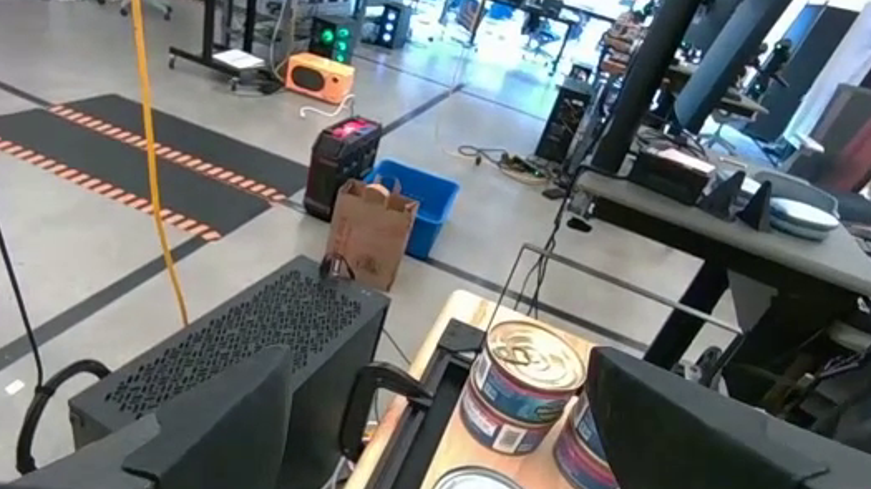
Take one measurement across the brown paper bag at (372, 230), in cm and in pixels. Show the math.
Physical span ≈ 30.1 cm
Endpoints: (332, 217), (406, 241)
Span in pixels = sqrt((406 - 332)^2 + (241 - 217)^2) = 78 px
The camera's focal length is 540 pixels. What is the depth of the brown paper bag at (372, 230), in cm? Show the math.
Distance from the camera = focal length * physical span / span in pixels = 540 * 30.1 / 78 = 208.4 cm
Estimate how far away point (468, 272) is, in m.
2.442
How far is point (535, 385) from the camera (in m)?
0.424
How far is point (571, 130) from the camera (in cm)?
373.0
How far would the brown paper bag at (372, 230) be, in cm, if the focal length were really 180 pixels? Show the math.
Distance from the camera = focal length * physical span / span in pixels = 180 * 30.1 / 78 = 69.5 cm
